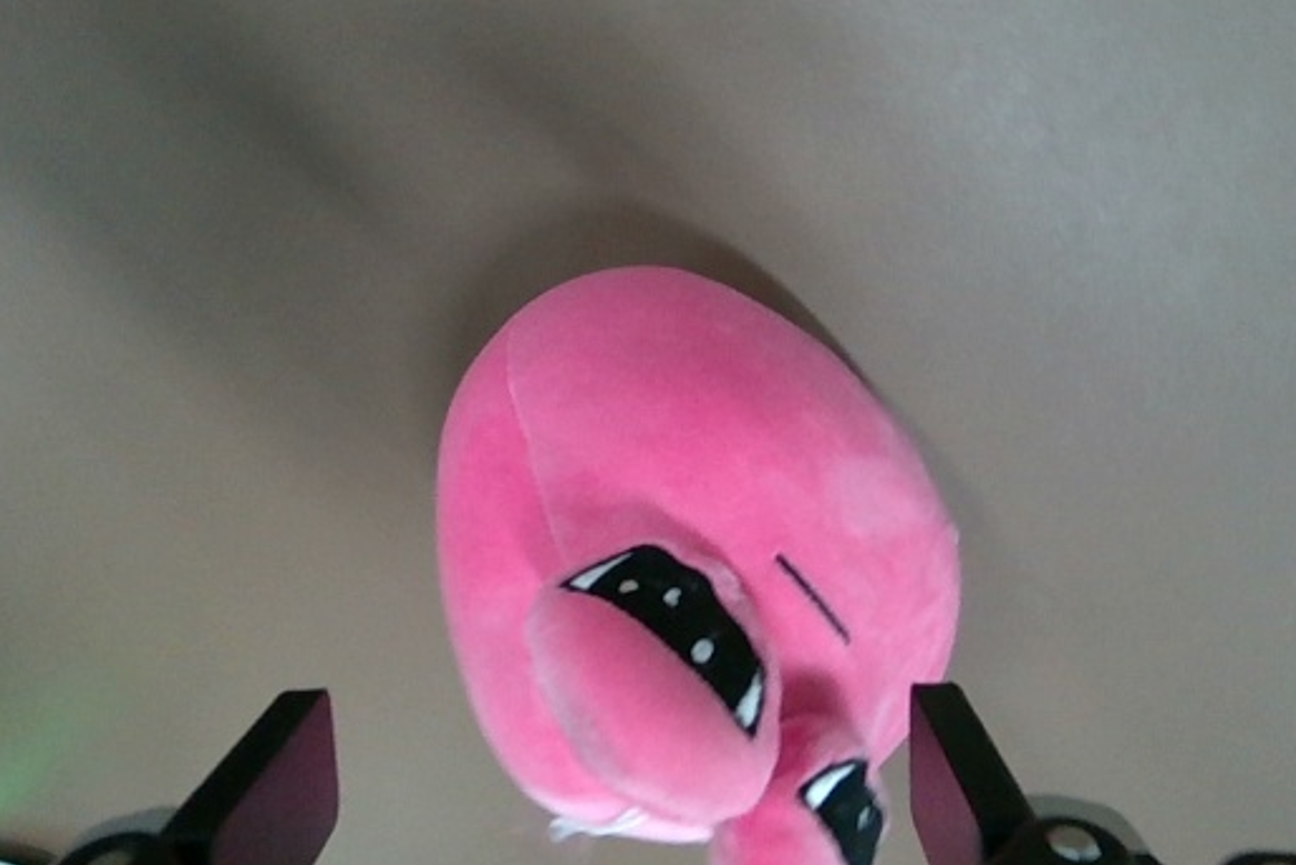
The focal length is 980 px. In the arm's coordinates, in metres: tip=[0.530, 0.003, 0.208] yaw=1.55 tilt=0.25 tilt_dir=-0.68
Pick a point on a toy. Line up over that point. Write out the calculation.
Toy: at (699, 571)
Going straight down, the gripper lands at: (694, 477)
Error right in the image ≈ 0.003 m
Error up in the image ≈ -0.015 m
Image right, in the arm's axes = (cos(yaw), sin(yaw)) = (cos(1.55), sin(1.55)) = (0.021, 1.000)
Image up, in the arm's axes = (-sin(yaw), cos(yaw)) = (-1.000, 0.021)
Move = error right * image right + error up * image up = 0.003 * (0.021, 1.000) + (-0.015) * (-1.000, 0.021) = (0.015, 0.003) m
Goal = tip + move = (0.530, 0.003) + (0.015, 0.003) = (0.545, 0.006) m
Length of the move = sqrt(0.015^2 + 0.003^2) = 0.015 m
Lined up to begin with (within 0.02 m)? 0.015 < 0.02, so yes
